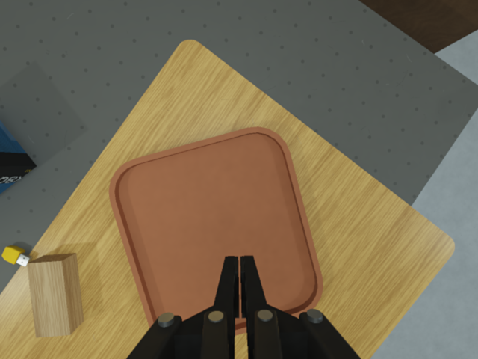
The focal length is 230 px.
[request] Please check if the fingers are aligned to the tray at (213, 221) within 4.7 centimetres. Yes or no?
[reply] yes
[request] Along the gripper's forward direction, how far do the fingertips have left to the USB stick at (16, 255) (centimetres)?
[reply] about 15.3 centimetres
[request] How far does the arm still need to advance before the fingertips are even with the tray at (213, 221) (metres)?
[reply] about 0.162 metres
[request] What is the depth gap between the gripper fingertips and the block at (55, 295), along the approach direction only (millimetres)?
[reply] about 137 millimetres
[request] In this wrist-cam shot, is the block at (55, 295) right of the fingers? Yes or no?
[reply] no
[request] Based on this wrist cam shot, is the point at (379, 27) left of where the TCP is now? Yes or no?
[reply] no
